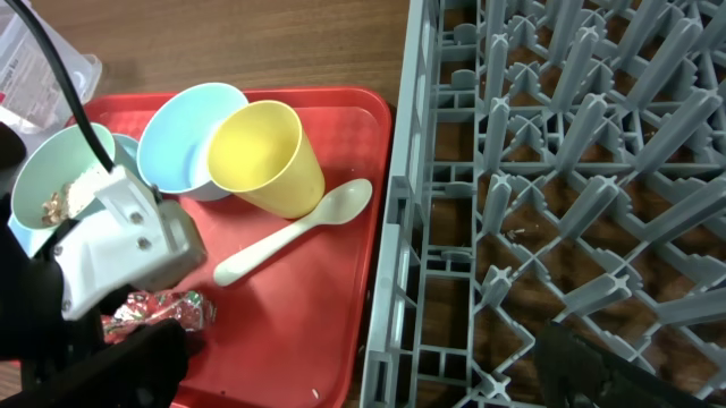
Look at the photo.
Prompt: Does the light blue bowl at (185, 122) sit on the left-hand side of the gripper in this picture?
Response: yes

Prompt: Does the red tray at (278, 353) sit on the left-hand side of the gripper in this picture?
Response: yes

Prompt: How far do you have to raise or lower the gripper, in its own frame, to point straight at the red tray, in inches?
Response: Approximately 6.1 inches down.

